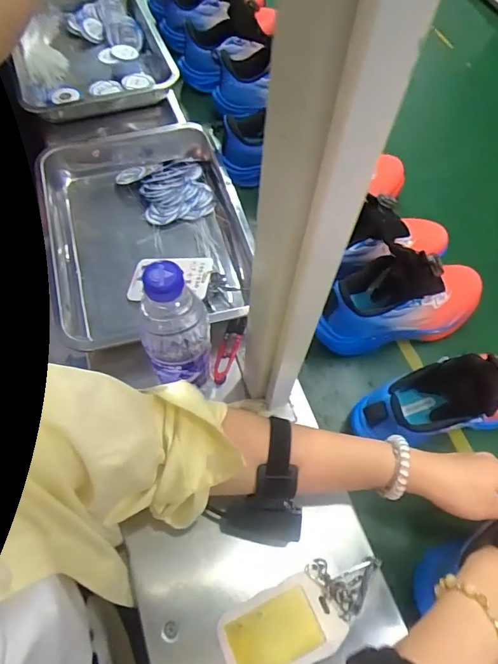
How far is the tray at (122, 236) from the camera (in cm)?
61.3
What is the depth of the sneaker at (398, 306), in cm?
55.8
